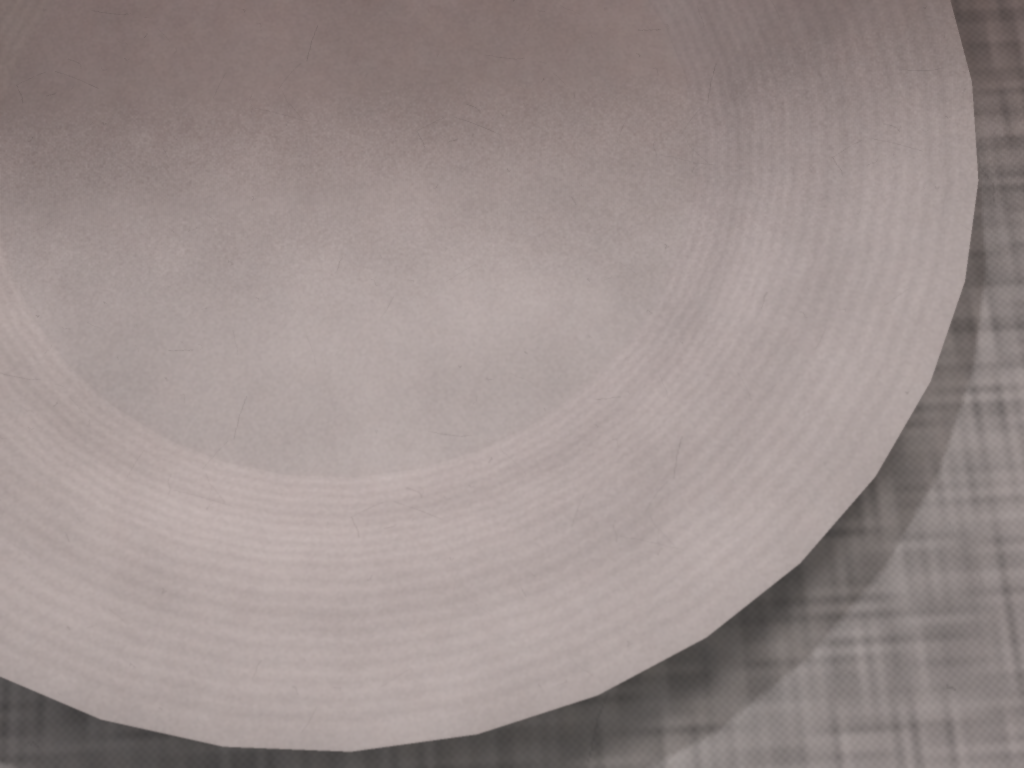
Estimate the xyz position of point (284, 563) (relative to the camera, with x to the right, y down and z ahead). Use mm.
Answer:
(-36, 29, 271)

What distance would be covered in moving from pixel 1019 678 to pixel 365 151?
5.66 inches

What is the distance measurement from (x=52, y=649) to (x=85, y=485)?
0.029 metres

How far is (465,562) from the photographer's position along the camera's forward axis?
0.888ft

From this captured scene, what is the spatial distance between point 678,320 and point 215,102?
0.093 metres

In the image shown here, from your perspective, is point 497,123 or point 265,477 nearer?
point 265,477

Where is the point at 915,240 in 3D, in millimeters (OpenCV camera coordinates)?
(68, -24, 286)

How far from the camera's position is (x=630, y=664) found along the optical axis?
0.850 feet

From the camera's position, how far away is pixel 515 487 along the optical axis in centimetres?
27.8

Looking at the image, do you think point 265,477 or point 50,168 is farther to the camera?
point 50,168

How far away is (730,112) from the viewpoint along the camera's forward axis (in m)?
0.304

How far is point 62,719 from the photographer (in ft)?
0.893

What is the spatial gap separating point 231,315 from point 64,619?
2.38 inches

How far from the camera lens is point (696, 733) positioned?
272 millimetres

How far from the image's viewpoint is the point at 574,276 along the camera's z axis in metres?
0.295

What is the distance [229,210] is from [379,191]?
0.027 m

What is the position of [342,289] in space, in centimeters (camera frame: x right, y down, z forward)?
(-2.9, -1.6, 29.4)

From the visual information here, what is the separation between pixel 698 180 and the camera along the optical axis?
11.88 inches

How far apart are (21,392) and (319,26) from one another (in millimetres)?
87

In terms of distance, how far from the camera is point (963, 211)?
11.27 inches
